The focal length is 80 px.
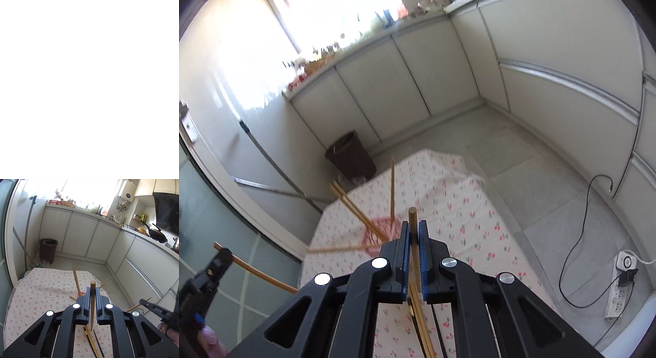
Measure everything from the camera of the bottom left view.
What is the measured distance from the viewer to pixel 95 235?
122.0cm

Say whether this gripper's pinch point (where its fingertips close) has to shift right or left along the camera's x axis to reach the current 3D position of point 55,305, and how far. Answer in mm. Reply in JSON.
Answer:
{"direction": "left", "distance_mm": 183}

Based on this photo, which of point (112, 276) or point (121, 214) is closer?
point (112, 276)

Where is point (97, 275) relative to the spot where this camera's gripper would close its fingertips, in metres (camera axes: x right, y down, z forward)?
(0.110, 0.075, 1.094)

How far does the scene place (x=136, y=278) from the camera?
33.85 inches

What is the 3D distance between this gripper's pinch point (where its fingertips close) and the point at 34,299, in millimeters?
397

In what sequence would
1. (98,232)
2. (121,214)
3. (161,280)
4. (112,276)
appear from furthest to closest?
(121,214), (112,276), (98,232), (161,280)

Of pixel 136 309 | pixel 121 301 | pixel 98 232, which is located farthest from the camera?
pixel 98 232

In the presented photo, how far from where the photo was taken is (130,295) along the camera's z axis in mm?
891

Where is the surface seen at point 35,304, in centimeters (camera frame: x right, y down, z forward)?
(-27.8, 18.0, 33.7)

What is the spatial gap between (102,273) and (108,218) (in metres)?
0.94

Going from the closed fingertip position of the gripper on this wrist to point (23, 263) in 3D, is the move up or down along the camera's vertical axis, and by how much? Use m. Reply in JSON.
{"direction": "up", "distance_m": 0.087}

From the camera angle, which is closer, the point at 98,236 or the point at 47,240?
the point at 47,240

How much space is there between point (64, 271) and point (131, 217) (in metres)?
1.61

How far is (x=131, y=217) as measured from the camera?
1.32m

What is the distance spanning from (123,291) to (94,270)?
550mm

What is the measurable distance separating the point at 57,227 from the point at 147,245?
1.16 m

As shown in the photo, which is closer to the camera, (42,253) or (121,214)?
(42,253)

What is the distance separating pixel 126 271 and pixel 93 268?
531 mm

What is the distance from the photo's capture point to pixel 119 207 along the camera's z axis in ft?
4.58

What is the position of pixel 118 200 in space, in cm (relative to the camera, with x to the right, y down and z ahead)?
(59.2, -146.3, 129.4)

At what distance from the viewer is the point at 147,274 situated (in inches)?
28.24

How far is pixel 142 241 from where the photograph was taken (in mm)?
805

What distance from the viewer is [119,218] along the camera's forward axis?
58.52 inches

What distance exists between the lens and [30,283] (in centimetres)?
42.6

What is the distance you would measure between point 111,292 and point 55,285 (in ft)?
2.45

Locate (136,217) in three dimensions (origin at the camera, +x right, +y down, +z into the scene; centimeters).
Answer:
(89.5, -99.4, 126.2)
